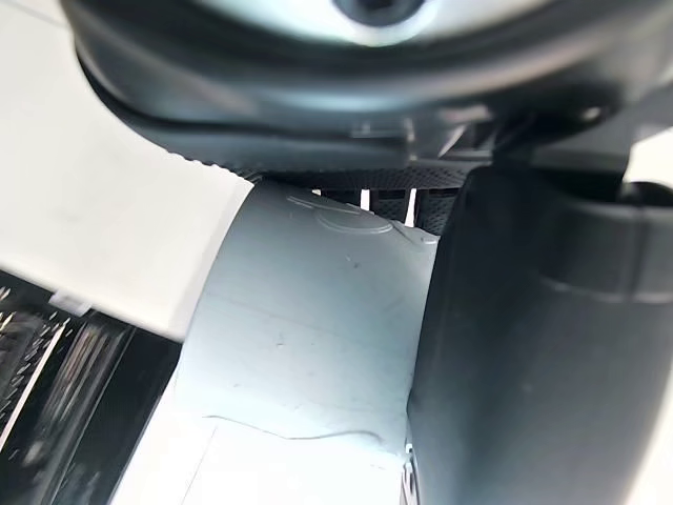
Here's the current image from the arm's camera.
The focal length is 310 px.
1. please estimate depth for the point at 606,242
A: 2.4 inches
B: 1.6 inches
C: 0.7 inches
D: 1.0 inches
B
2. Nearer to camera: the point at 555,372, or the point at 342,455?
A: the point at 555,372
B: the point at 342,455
A
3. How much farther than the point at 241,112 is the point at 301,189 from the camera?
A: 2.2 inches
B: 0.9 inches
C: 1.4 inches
C
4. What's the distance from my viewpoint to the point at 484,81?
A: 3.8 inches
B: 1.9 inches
B
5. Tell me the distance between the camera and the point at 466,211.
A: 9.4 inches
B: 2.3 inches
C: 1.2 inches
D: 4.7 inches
B
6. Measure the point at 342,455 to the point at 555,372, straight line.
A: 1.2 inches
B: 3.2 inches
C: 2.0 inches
C
